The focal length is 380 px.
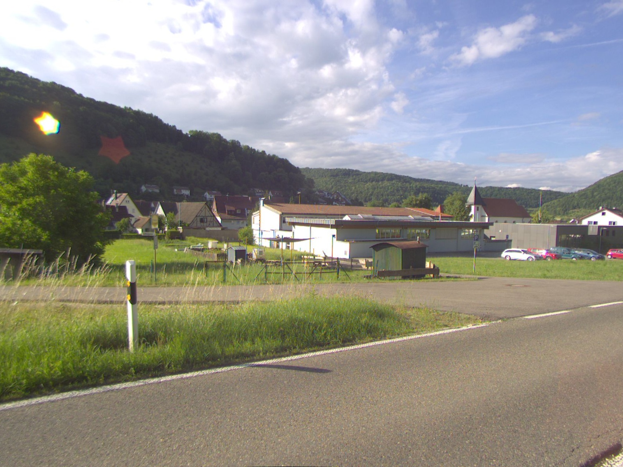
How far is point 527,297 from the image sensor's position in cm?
1013

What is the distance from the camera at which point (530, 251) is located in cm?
4980

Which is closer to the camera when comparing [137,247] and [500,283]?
[500,283]

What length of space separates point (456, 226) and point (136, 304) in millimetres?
60805

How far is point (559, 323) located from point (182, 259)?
2800cm

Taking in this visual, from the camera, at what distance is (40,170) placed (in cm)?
2819

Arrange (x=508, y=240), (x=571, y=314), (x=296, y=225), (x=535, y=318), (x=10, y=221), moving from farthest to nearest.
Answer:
(x=508, y=240) → (x=296, y=225) → (x=10, y=221) → (x=571, y=314) → (x=535, y=318)

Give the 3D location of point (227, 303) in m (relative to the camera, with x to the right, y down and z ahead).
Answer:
(-2.45, 1.96, 11.05)

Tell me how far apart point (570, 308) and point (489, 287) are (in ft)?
14.3

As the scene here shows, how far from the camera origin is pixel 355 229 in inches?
2134

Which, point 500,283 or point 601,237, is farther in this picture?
point 601,237

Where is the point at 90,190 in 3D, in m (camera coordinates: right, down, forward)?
(-17.96, -3.37, 30.25)

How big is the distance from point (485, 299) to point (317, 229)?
4654 centimetres

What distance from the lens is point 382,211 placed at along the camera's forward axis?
260ft

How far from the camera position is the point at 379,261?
2115cm

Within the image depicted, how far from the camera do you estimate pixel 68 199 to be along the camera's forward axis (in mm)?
29125

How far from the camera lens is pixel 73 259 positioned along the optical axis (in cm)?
2901

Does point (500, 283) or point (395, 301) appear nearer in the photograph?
point (395, 301)

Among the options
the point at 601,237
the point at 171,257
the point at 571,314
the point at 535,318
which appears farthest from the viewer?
the point at 601,237

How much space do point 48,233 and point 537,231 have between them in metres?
80.5

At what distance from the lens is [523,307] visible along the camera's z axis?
8415mm

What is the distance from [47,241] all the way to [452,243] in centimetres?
5673

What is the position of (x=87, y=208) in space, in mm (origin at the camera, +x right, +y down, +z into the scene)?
(-17634, -1916, 29242)
